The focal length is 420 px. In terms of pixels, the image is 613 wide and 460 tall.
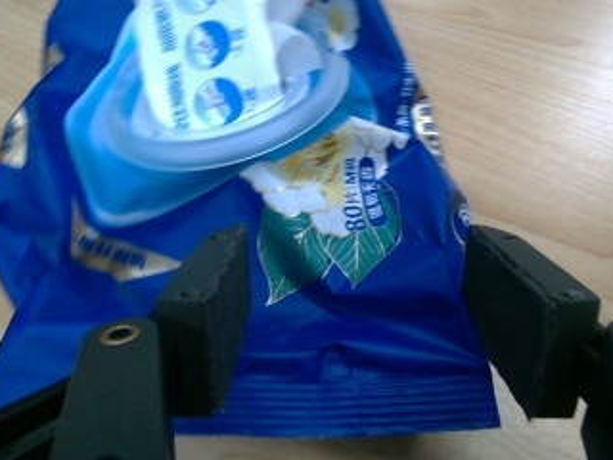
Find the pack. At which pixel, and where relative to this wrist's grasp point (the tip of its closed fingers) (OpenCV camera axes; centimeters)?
[340, 374], offset (-0.5, 2.7, -1.6)

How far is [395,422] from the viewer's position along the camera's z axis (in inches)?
3.56

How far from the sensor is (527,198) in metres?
0.149

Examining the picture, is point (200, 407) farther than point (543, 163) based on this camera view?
No

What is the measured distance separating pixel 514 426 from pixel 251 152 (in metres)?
0.109

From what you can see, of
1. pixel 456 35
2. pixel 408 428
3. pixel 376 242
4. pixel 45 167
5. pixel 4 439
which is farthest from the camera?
pixel 456 35

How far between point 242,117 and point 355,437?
0.095 m

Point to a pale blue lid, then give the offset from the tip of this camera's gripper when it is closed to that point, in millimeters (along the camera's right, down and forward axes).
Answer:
(207,135), offset (-45, -37, 22)

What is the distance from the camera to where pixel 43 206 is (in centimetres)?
14.6

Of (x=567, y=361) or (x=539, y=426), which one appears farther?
(x=539, y=426)

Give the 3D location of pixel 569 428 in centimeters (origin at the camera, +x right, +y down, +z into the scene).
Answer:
(7.2, 5.4, 11.1)

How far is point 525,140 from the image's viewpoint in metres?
0.163

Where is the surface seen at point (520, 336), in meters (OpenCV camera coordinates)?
(0.039, 0.019, 0.073)

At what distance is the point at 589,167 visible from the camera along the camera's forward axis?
0.504 ft

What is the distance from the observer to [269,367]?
9.8cm

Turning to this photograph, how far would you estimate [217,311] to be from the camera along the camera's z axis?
7.2cm

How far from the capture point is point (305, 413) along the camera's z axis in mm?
93

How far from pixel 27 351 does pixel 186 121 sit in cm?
8.2
